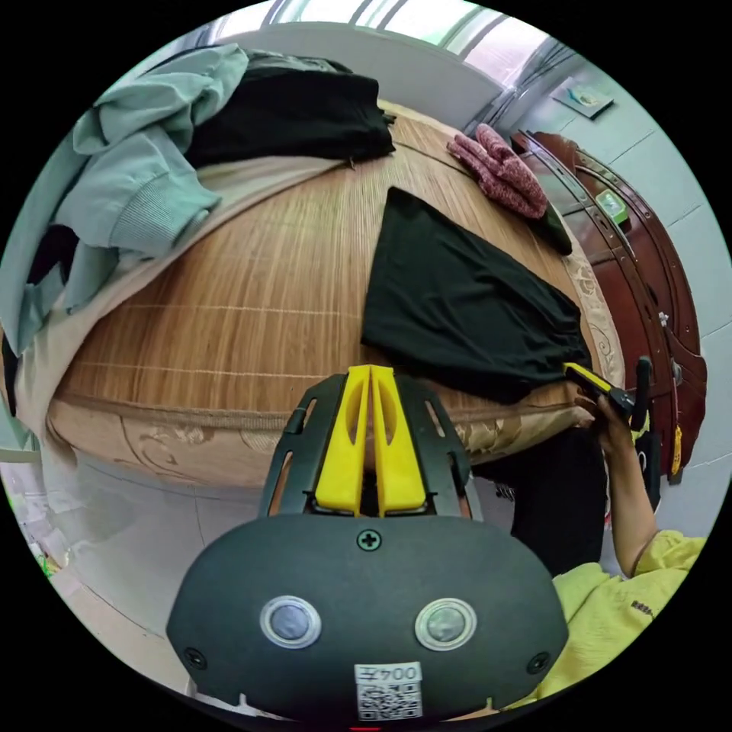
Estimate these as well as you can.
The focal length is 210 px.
the spot at pixel (515, 412) depth: 29 centimetres.
the spot at pixel (385, 192) distance to camera: 33 centimetres.
the spot at pixel (190, 277) distance from lens: 18 centimetres.
